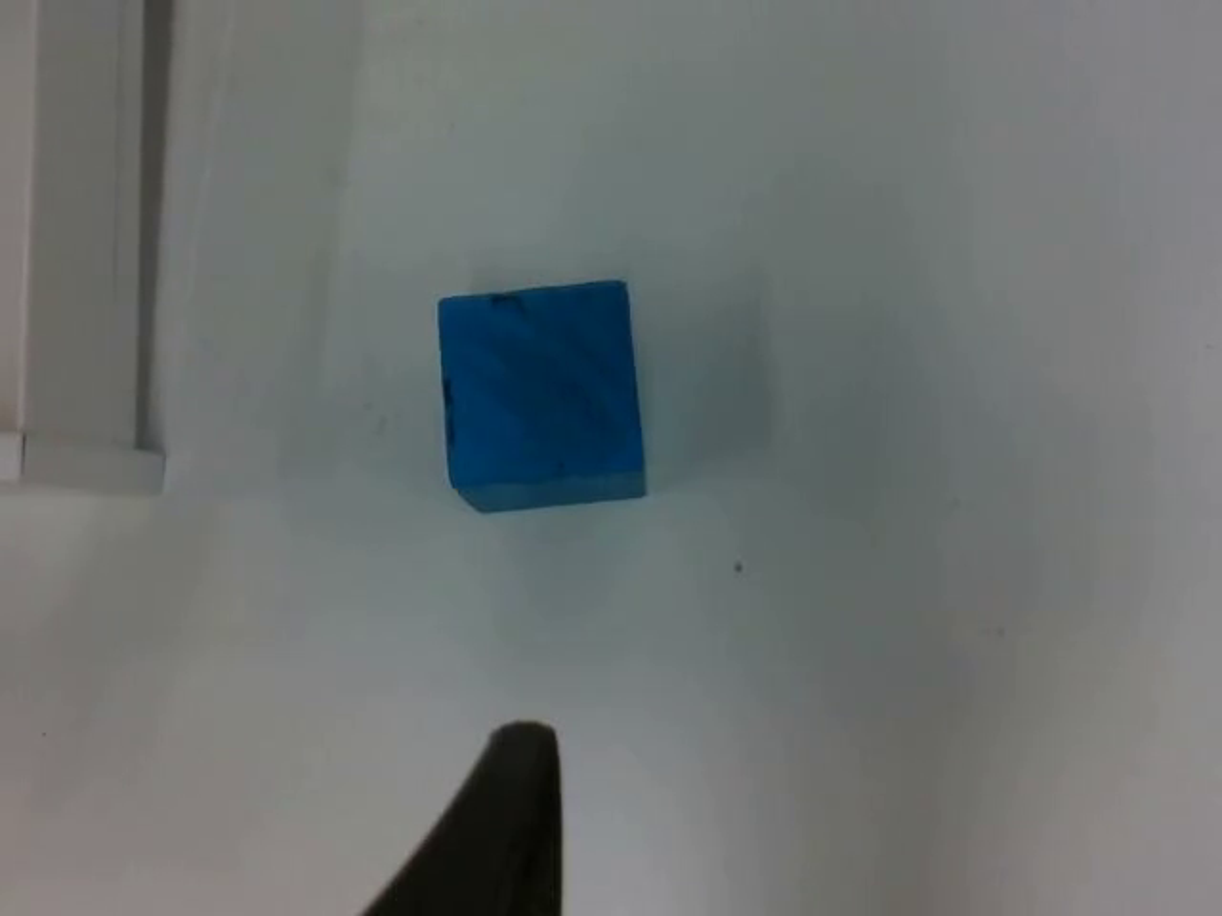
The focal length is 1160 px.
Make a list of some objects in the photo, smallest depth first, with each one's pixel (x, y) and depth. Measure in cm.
- blue cube: [541, 384], 29.7 cm
- white box: [71, 71], 32.5 cm

